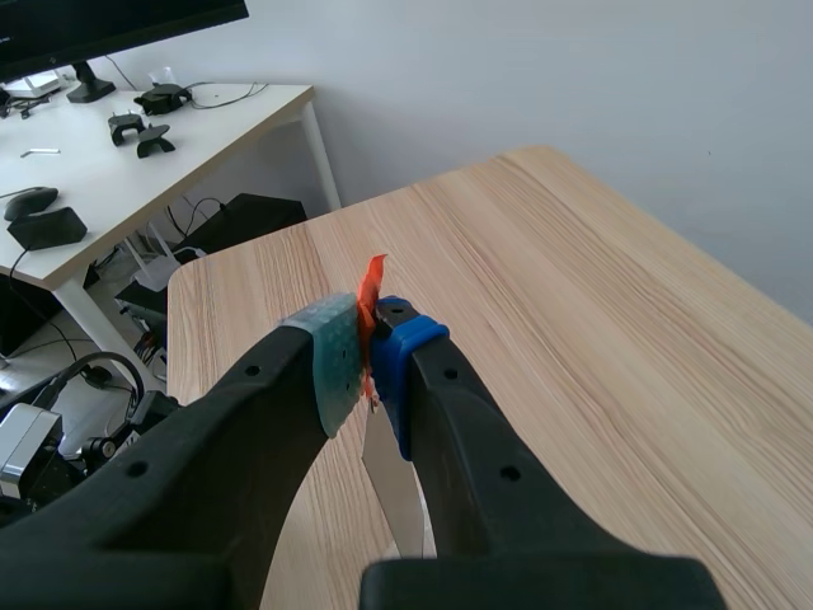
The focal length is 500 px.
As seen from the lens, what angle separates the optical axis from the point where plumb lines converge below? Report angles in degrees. 46
